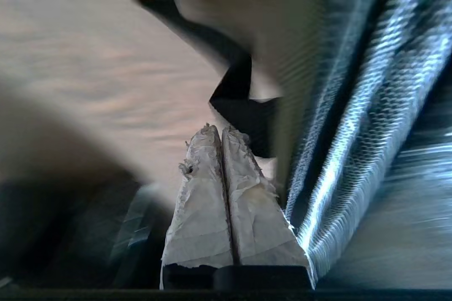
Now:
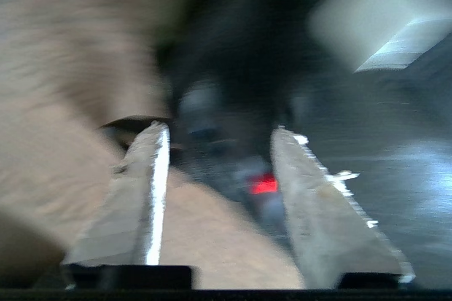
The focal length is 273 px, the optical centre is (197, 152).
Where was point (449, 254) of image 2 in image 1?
out of view
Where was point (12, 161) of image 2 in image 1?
[48, 14]
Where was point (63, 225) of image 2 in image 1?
[121, 128]
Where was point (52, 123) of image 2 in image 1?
out of view
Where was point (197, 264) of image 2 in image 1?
hidden
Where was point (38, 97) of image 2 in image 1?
out of view
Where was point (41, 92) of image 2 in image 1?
out of view
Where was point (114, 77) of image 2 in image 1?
out of view
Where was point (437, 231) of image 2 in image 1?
out of view
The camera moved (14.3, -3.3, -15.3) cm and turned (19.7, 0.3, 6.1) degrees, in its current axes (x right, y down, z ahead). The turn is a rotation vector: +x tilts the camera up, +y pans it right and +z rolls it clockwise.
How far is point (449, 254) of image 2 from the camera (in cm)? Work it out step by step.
Same point in image 1: out of view, so can't triangulate
Estimated depth ≈ 33.4 cm
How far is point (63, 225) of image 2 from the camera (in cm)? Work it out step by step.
Same point in image 1: (121, 128)
Lens distortion: small
With the camera's turn undone = (121, 128) rotated by (-19.7, -0.3, -6.1) degrees = (120, 232)
Disparity in x = 120 - 63 = 57 px
Pixels from centre = 120 - 197 = -77 px
Depth = (focal length * move right - pixels from centre * move ahead) / disparity = (273 * 14.3 - (-77) * (-15.3)) / 57 = (3903.9 - 1178.1) / 57 = 2725.8 / 57 = 47.8 cm
